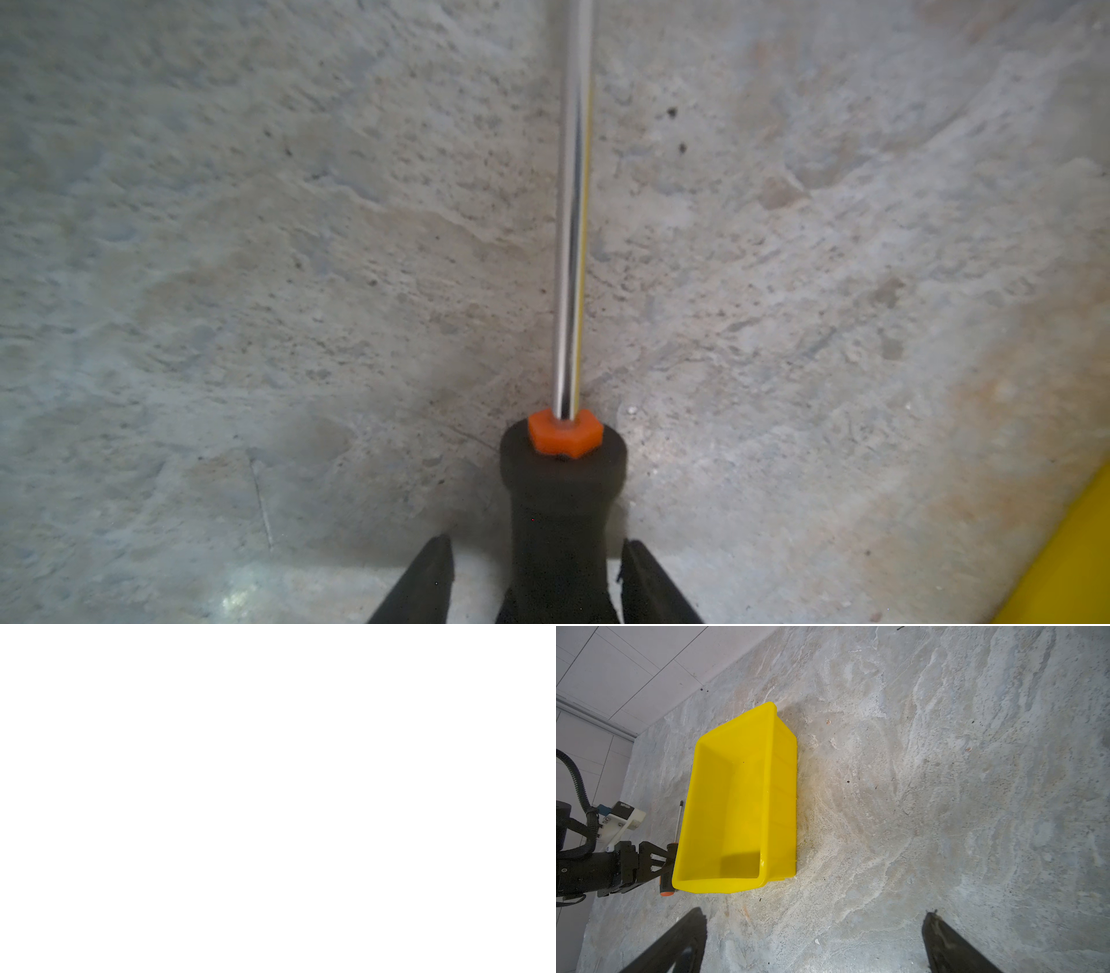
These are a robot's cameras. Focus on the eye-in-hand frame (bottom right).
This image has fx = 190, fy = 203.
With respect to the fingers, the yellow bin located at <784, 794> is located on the left.
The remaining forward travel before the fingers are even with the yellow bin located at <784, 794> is 19.8 cm.
